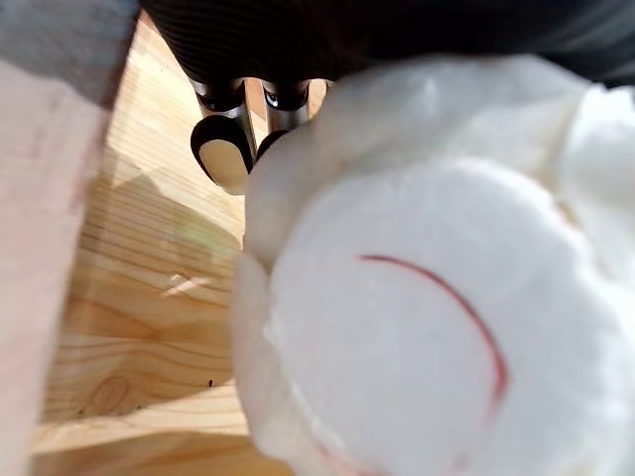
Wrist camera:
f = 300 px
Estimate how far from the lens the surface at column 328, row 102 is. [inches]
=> The surface at column 328, row 102 sits about 2.7 inches away.
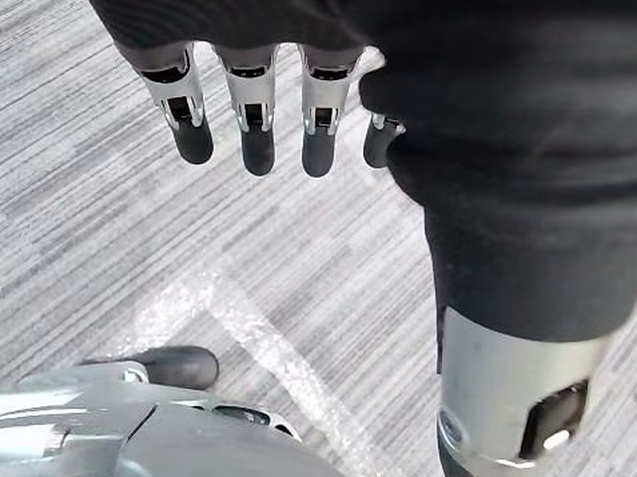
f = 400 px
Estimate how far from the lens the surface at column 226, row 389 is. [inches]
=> The surface at column 226, row 389 sits about 21.1 inches away.
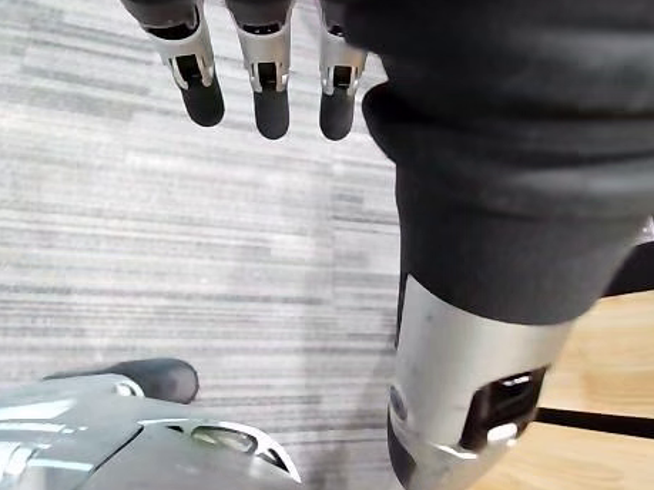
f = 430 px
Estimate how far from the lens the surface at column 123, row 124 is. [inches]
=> The surface at column 123, row 124 sits about 27.2 inches away.
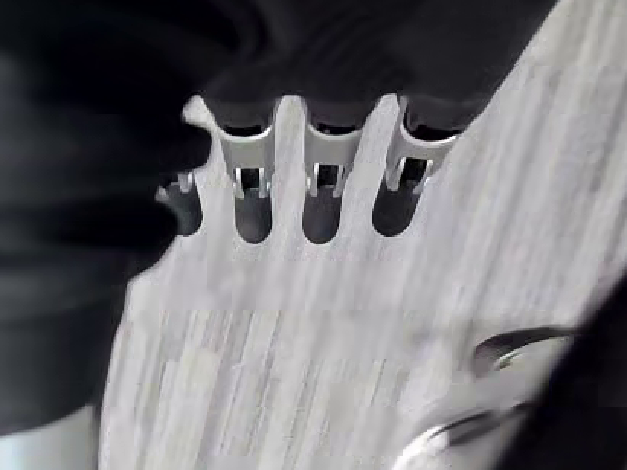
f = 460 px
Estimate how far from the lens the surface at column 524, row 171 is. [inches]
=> The surface at column 524, row 171 sits about 23.1 inches away.
